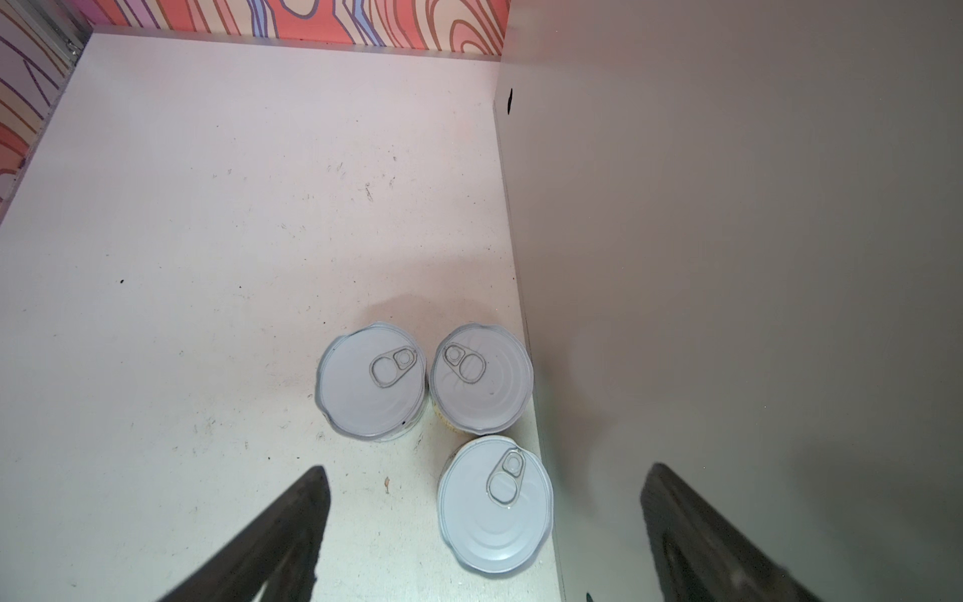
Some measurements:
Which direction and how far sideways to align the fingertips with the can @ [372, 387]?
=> Estimate: 7.3 centimeters left.
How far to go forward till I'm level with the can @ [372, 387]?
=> 11.8 centimeters in the pointing direction.
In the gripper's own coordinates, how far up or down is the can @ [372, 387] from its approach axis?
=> Go 6.7 centimeters down.
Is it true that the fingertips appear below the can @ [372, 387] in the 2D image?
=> Yes.
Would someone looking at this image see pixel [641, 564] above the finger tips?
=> No.
